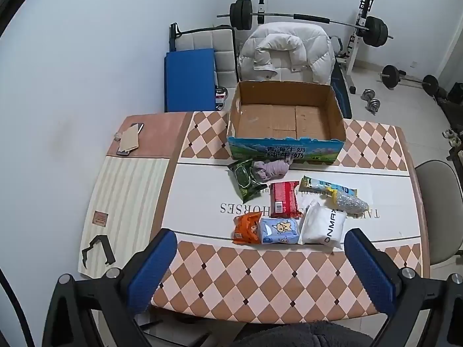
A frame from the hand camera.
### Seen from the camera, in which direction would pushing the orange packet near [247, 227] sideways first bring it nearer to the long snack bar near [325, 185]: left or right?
right

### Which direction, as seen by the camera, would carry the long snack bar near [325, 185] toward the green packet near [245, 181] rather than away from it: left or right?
left

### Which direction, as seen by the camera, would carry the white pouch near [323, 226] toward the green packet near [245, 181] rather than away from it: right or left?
left

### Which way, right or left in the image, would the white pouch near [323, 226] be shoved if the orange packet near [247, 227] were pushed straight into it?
right

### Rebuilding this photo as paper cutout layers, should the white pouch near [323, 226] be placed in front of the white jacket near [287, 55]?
yes

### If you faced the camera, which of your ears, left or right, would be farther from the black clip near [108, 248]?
left

